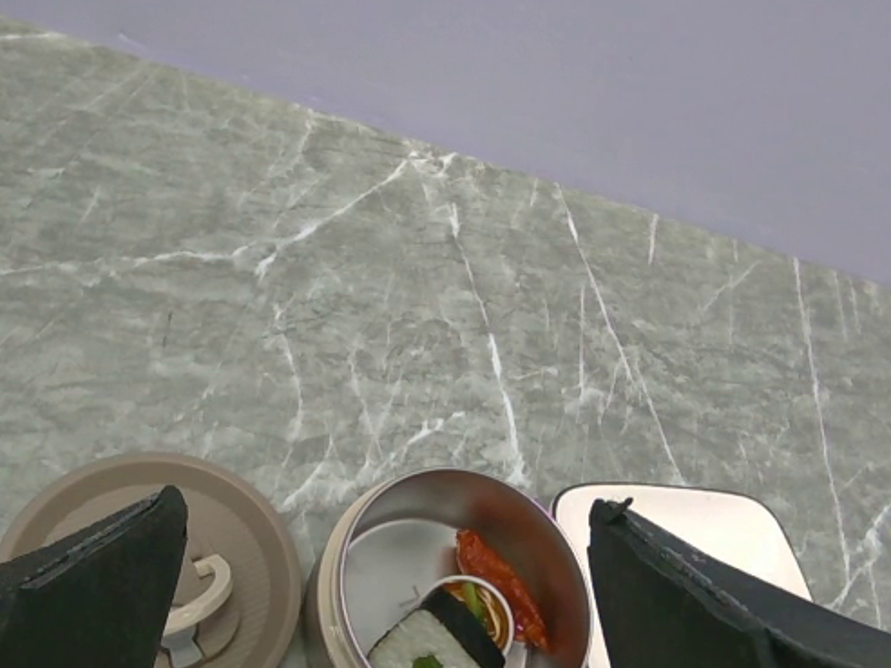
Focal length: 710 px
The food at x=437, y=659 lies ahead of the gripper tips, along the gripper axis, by 0.9 inches.
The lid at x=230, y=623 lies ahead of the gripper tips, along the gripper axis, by 1.4 inches.
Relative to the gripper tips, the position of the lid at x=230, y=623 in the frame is lower.
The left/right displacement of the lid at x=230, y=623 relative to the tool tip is 2.6 inches left.
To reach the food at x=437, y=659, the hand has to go right.
